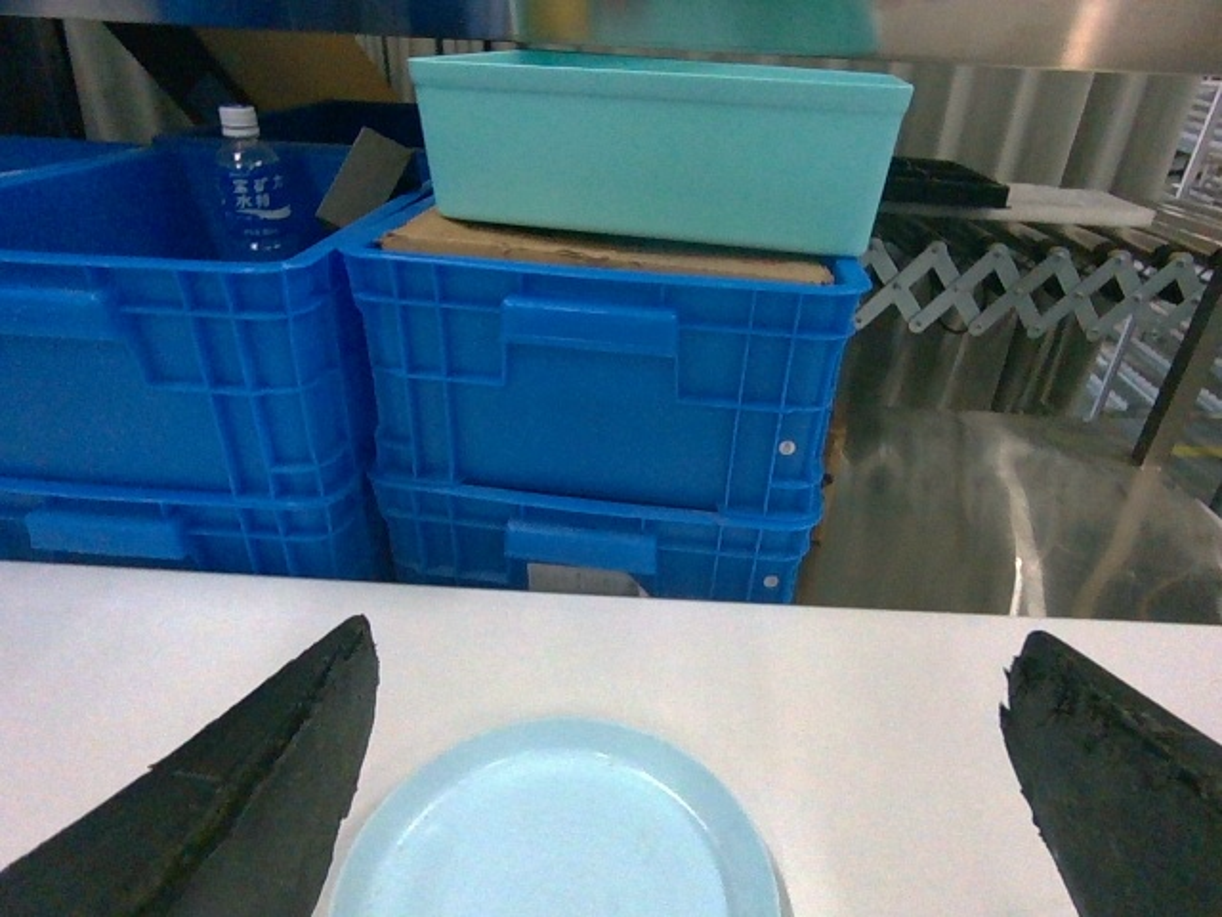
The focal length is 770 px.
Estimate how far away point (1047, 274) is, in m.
1.327
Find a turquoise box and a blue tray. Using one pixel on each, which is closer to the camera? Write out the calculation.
Turquoise box: pixel (659, 144), depth ≈ 47.9 cm
Blue tray: pixel (556, 831), depth ≈ 35.8 cm
Depths: 35.8 < 47.9
Answer: blue tray
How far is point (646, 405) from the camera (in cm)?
48.6
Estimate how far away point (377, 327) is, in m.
0.478
